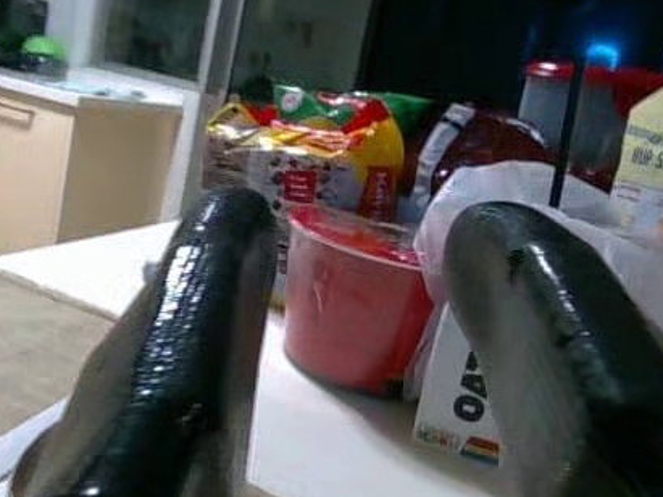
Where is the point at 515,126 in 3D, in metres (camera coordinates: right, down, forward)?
(0.127, -0.084, 0.447)

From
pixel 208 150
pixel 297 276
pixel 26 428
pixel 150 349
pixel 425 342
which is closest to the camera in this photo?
pixel 150 349

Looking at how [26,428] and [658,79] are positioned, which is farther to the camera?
[658,79]

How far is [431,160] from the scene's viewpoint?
0.461 metres

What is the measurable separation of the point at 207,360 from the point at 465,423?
0.282 metres

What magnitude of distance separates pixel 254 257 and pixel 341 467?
0.238m

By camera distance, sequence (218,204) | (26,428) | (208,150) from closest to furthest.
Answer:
(218,204)
(26,428)
(208,150)

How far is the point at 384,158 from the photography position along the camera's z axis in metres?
0.473

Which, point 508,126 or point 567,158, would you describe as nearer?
point 567,158

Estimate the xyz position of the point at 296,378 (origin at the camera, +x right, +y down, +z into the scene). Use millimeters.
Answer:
(-21, 73, 376)

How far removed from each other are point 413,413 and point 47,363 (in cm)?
19.3

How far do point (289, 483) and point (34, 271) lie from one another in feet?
0.849

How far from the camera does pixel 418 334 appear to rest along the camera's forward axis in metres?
0.352

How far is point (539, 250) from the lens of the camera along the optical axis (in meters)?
0.077

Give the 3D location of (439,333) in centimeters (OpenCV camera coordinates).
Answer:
(5.1, 4.0, 31.5)

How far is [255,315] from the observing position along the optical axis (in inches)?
3.06

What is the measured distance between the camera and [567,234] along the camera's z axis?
0.080 meters

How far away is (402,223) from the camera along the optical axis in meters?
0.472

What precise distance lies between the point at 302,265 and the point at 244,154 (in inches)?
5.49

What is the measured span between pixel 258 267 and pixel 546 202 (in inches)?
11.54

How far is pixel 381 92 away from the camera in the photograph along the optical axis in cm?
55.9

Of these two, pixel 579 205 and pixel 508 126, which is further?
pixel 508 126

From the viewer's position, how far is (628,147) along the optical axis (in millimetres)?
390
